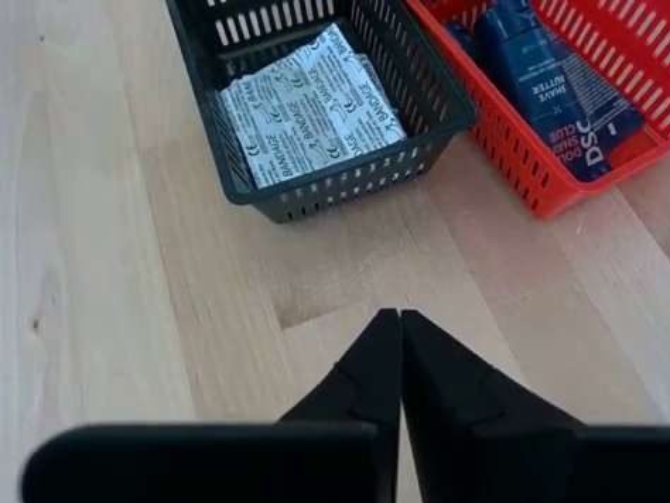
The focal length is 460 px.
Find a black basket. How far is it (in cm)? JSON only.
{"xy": [238, 34], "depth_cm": 27.6}
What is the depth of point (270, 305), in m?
0.220
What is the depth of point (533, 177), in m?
0.209
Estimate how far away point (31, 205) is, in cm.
24.7
